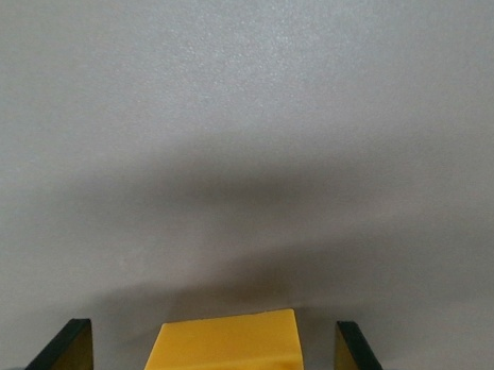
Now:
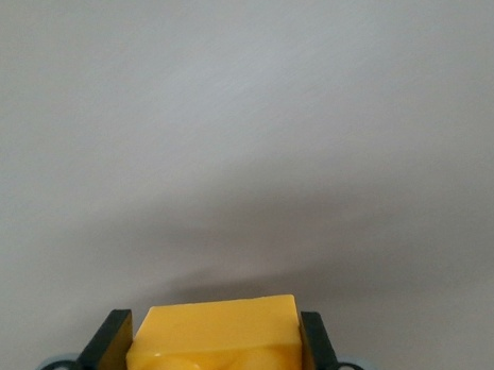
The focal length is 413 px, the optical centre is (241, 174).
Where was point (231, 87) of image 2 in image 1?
out of view
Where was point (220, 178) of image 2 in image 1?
[356, 88]
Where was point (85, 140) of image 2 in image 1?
[181, 28]
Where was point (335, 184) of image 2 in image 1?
out of view
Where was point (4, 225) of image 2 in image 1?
[67, 138]
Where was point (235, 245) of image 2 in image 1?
[367, 177]
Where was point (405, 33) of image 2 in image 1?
out of view
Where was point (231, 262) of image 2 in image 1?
[359, 198]
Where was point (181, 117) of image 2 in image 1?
[312, 3]
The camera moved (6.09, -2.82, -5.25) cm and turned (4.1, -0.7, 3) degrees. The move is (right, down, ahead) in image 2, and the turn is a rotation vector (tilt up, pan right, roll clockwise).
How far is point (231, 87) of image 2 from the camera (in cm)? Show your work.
Match in image 1: out of view, so can't triangulate
Depth ≈ 22.4 cm
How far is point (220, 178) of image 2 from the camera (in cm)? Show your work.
Match in image 1: (356, 88)
Lens distortion: small
Without the rotation = (356, 88) rotated by (-4.1, 0.7, -3) degrees = (356, 112)
Parallax in x = 356 − 220 = 136 px
Pixels from centre = 356 − 241 = 115 px
Depth = (focal length × move right − pixels from centre × move ahead) / parallax = (413 × 6.09 − 115 × (-5.25)) / 136 = (2515.17 − (-603.75)) / 136 = 3118.92 / 136 = 22.9 cm
